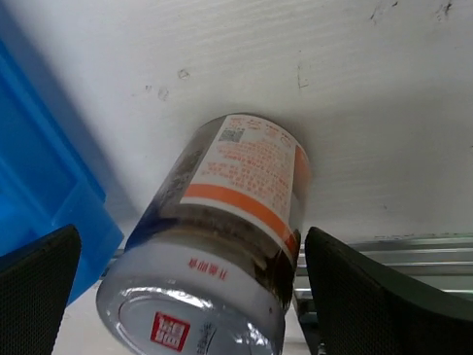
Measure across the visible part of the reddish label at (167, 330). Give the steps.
Actual size ≈ 1.1 cm
Opposite edges: (153, 325), (185, 338)
Size in the image = √((185 - 153)² + (338 - 325)²) = 35 px
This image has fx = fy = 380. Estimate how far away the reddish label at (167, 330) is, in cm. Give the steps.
Depth = focal length × actual size / size in the image = 380 × 1.1 / 35 = 11.9 cm
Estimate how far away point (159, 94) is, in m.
0.179
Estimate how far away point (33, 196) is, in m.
0.170
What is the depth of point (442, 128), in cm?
14.9
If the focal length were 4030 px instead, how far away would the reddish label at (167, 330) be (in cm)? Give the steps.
Depth = focal length × actual size / size in the image = 4030 × 1.1 / 35 = 126.7 cm
